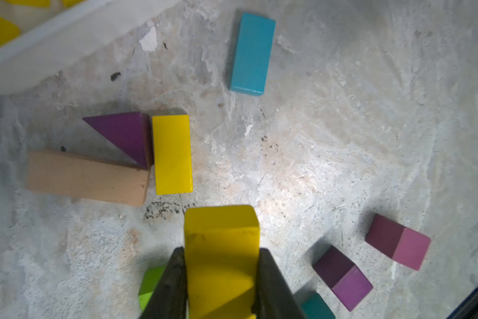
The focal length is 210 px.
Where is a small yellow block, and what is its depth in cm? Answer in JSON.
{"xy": [221, 229], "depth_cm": 7.7}
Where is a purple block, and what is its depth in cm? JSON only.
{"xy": [334, 268], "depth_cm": 18.8}
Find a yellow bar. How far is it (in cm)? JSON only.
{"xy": [170, 127], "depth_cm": 16.9}
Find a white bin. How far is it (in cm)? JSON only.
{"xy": [89, 25], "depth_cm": 12.4}
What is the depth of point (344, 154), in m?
0.203
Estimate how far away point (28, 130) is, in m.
0.172
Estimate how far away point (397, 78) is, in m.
0.206
